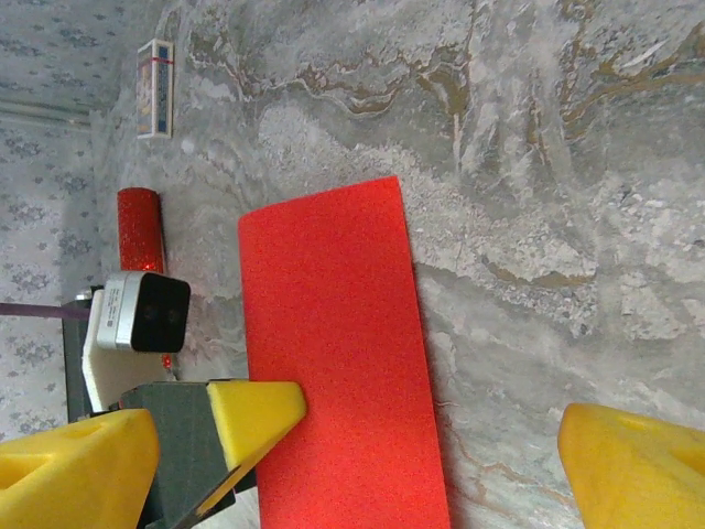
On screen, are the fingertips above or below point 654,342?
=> Below.
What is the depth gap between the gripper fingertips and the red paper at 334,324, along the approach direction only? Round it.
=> 0.09 meters.
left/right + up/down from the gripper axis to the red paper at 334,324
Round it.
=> Left: 0.01 meters, down: 0.03 meters.
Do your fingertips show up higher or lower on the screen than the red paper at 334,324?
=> Lower.
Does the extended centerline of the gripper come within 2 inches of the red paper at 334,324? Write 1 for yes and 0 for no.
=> 1
